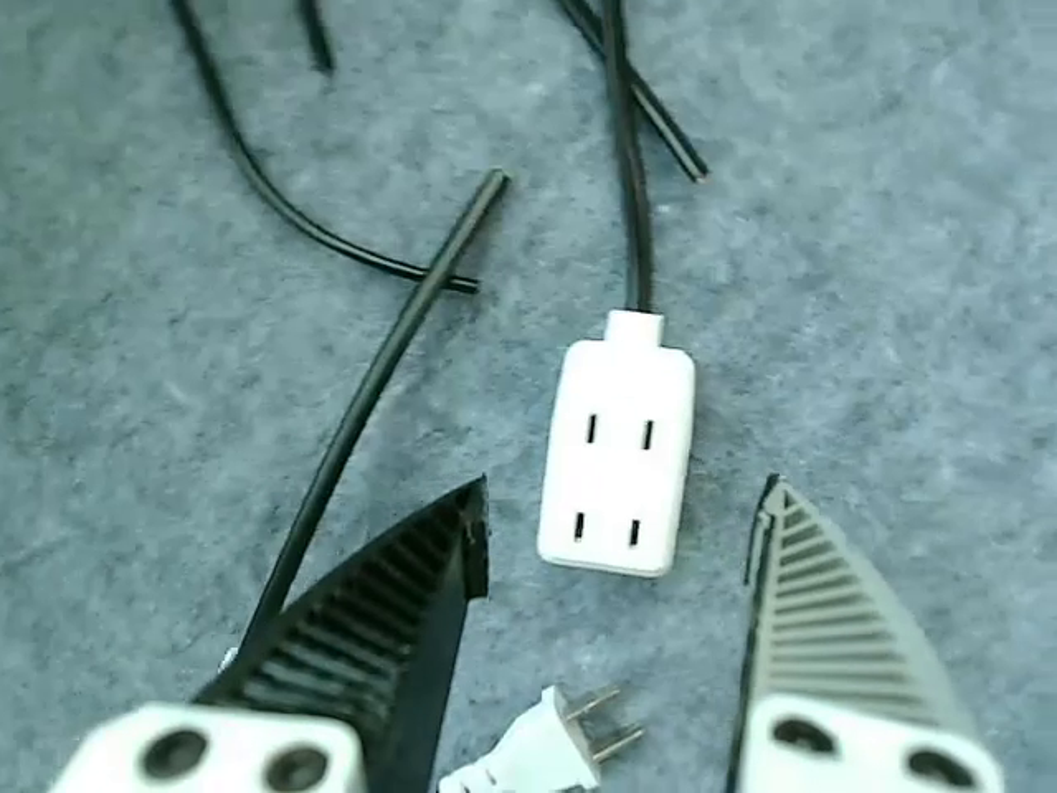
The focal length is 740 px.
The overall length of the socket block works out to 5.7 centimetres.
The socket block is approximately 3.0 centimetres in width.
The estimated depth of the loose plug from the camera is 18.0 centimetres.
